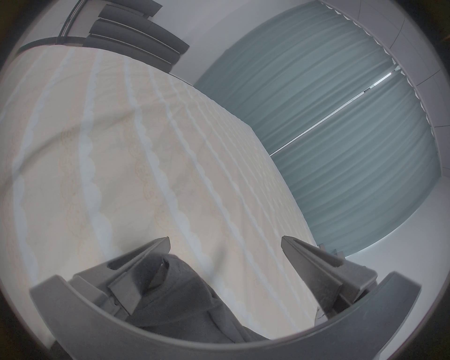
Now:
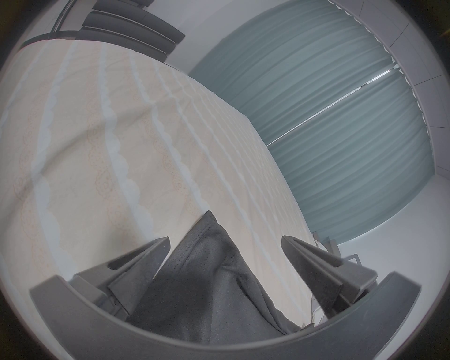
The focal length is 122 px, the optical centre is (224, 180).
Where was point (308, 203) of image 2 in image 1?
[314, 214]
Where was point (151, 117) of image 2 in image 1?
[133, 120]
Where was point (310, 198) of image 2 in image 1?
[317, 208]
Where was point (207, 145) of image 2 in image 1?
[195, 151]
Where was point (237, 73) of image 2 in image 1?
[241, 82]
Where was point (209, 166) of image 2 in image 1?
[195, 174]
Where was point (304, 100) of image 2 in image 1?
[308, 108]
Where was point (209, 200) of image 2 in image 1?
[188, 213]
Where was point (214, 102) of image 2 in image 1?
[213, 109]
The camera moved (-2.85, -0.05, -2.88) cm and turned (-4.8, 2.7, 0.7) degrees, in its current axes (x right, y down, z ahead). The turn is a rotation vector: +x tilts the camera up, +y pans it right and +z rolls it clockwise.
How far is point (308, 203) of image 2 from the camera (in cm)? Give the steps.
In image 1: (314, 214)
Lens distortion: too large to triangulate
Depth: about 126.6 cm
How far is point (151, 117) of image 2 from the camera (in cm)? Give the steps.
In image 1: (133, 120)
Lens distortion: too large to triangulate
Depth: about 15.3 cm
